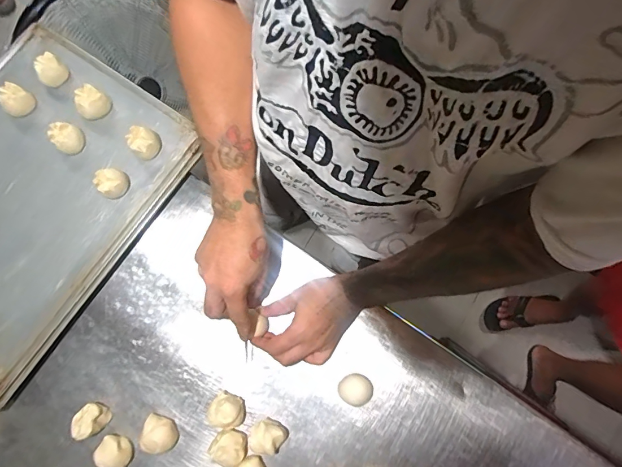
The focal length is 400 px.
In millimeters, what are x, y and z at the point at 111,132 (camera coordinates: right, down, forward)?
(-294, -149, 587)

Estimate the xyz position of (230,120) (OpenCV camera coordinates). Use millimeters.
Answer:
(-83, -118, 414)

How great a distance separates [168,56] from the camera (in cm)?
117.5

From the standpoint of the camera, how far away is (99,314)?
0.552 metres

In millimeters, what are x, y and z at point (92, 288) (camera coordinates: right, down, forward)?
(-295, 74, 539)

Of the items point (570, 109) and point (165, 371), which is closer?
point (570, 109)

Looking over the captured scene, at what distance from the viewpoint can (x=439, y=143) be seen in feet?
0.883

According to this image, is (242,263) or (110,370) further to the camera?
(110,370)

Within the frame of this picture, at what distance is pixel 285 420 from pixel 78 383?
0.283 m

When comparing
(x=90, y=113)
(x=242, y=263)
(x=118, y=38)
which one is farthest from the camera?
(x=118, y=38)

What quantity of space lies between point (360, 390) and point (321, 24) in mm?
433

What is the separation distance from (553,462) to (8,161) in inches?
33.71

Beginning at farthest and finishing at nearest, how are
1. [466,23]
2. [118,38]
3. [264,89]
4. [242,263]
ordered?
1. [118,38]
2. [242,263]
3. [264,89]
4. [466,23]

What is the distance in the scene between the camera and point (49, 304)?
53.1 centimetres

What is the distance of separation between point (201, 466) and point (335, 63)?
513 millimetres

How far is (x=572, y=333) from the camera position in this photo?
1350mm

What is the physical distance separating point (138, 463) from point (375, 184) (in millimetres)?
466

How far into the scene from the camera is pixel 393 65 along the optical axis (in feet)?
0.817

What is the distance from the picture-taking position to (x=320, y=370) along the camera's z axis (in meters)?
0.545

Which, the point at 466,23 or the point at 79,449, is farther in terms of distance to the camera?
the point at 79,449

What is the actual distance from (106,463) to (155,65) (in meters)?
1.037

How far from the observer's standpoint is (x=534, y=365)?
1272 millimetres

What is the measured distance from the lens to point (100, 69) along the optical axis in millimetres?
605
